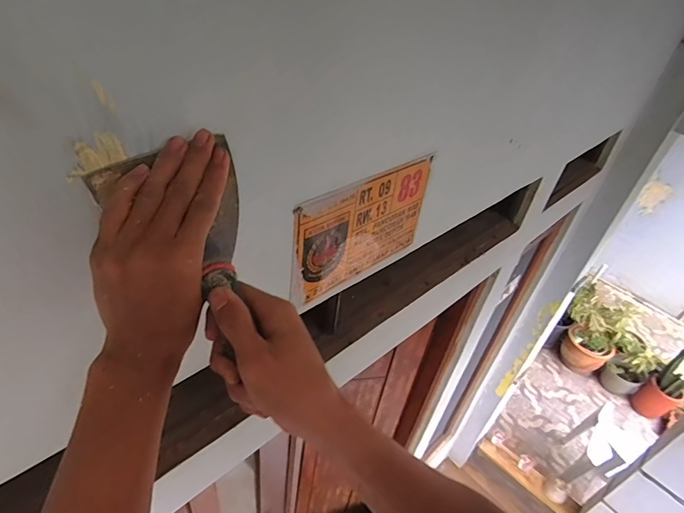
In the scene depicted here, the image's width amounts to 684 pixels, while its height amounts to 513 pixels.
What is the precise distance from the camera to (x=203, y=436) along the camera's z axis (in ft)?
1.784

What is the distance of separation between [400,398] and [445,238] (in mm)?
834

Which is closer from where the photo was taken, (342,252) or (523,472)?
(342,252)

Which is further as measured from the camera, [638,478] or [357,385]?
[638,478]

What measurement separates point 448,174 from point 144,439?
3.112 feet

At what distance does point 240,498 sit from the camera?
2163mm

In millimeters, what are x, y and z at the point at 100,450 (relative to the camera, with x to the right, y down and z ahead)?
(-138, 111, 232)

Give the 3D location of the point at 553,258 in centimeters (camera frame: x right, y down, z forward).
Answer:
(81.2, 0.7, 160.4)

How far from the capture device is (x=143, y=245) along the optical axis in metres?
0.256

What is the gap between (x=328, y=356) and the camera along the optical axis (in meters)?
0.722

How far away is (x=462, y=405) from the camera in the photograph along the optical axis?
229.9 centimetres

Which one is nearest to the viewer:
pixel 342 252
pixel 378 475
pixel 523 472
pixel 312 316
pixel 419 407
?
pixel 378 475

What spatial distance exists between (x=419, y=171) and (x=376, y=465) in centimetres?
37.7

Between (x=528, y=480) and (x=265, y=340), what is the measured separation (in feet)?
8.927

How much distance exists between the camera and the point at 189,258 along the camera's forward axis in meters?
0.270

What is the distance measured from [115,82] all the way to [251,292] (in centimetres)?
16.1

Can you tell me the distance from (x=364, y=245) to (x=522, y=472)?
2485mm

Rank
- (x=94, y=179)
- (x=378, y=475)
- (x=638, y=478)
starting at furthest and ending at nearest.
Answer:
(x=638, y=478), (x=378, y=475), (x=94, y=179)

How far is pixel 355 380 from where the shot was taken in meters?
1.496

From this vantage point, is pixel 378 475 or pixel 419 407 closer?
pixel 378 475

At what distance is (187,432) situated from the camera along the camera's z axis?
563 millimetres

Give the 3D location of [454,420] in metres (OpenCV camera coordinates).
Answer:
(0.645, 0.943, 2.383)

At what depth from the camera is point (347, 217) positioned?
0.494 m
